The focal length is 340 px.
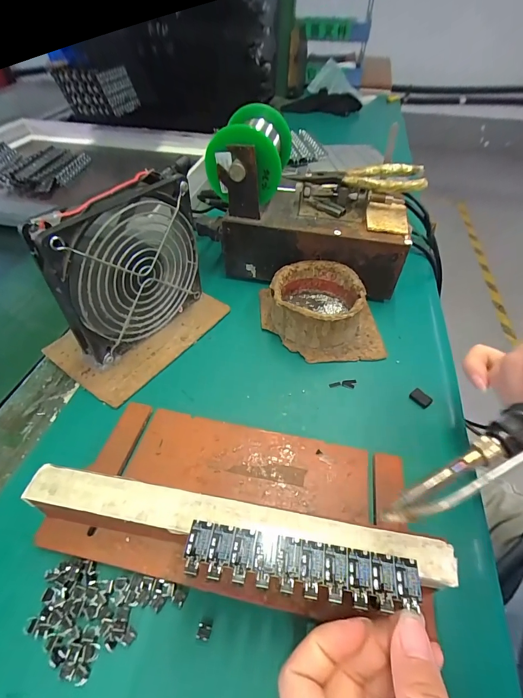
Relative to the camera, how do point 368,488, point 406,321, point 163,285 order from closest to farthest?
point 368,488 < point 163,285 < point 406,321

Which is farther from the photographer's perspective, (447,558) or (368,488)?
(368,488)

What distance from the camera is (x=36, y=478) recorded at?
18.4 cm

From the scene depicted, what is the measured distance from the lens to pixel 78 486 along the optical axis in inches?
7.20

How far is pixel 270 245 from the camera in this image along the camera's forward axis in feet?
1.097

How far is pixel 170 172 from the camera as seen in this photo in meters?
0.252

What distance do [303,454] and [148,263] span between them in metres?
0.185

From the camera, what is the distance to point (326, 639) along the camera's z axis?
0.483 feet

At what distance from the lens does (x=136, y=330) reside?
28.9cm

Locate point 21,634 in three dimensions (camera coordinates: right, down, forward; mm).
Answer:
(-119, 142, 169)

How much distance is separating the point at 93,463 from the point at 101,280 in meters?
0.124

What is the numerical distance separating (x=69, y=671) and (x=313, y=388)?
214 mm

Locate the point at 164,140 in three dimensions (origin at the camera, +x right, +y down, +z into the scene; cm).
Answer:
(-18.8, -40.2, 65.7)

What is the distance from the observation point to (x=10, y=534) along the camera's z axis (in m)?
0.202

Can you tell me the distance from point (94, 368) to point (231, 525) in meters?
0.182

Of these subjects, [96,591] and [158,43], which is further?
[158,43]

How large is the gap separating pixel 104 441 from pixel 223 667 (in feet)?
0.482

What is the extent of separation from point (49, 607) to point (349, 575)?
0.153m

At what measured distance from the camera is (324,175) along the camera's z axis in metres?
0.319

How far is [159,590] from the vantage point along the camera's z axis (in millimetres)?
180

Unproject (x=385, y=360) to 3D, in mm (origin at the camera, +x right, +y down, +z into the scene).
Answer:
(110, 10, 302)

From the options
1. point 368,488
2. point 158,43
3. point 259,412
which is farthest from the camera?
point 158,43

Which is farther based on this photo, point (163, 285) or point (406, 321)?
point (406, 321)
